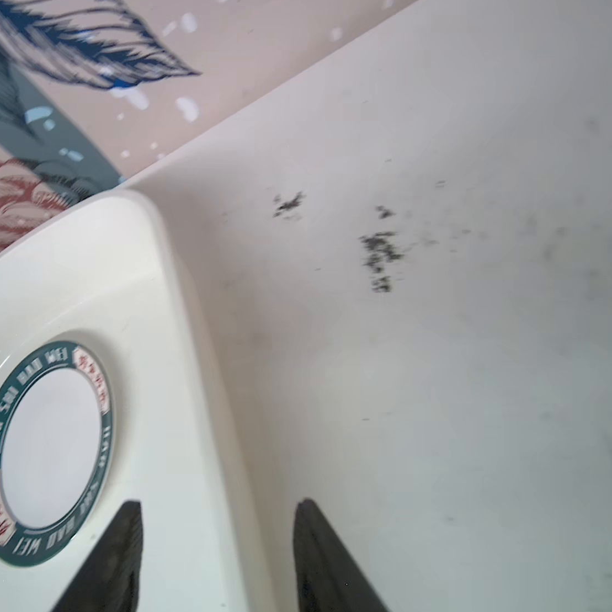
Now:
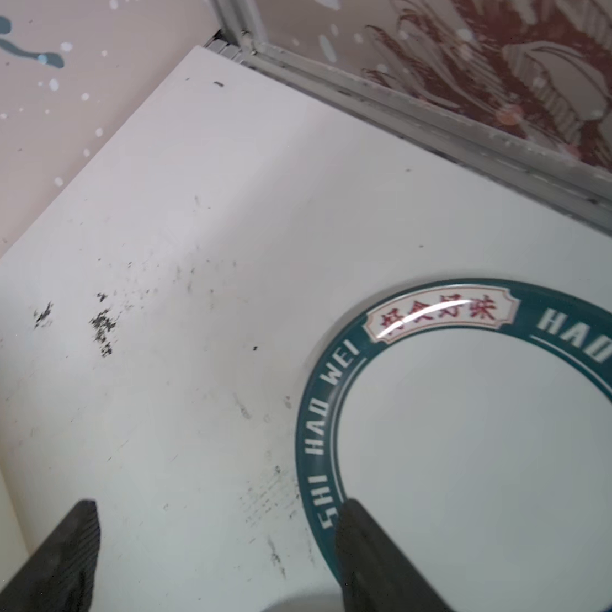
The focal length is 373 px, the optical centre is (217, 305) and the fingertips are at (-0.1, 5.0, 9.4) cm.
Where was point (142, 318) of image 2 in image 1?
[450, 264]
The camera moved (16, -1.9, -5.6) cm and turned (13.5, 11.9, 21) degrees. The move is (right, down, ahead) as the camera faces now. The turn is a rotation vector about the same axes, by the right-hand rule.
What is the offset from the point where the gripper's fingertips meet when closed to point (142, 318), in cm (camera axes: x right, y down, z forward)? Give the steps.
In image 1: (450, 264)
Lens distortion: small
Corrected for the turn = (450, 264) rotated by (-13.5, -11.9, -21) degrees = (340, 291)
Parallax in x = 340 - 142 = 198 px
Pixels from centre = 340 - 217 = 123 px
Depth = (focal length * move right - pixels from centre * move ahead) / parallax = (373 * 16 - 123 * (-5.6)) / 198 = (5968 - (-688.8)) / 198 = 6656.8 / 198 = 33.6 cm
Right of the camera = (x - centre x) * depth / focal length = (142 - 217) * 33.6 / 373 = -6.8 cm
Down from the camera = (y - centre y) * depth / focal length = (318 - 305) * 33.6 / 373 = 1.2 cm
From the fingertips = (right, down, depth) - fingertips = (-6.8, 1.2, 33.6) - (-0.1, 5.0, 9.4) = (-6.7, -3.8, 24.2) cm
Is that point where the fingertips would close? no
